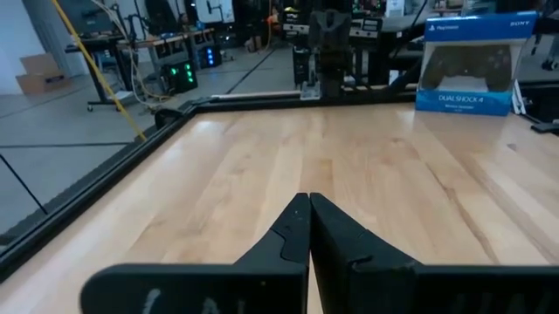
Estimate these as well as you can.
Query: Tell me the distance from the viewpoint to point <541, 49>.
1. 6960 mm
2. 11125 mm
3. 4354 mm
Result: 3
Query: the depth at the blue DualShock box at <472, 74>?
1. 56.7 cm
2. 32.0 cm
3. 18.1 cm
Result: 1
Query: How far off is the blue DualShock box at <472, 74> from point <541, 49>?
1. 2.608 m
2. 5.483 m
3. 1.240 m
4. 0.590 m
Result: 2
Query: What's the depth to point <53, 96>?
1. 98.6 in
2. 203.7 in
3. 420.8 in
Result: 2
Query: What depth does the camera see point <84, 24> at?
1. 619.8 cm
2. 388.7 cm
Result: 2
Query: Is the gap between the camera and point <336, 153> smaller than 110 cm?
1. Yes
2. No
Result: 1
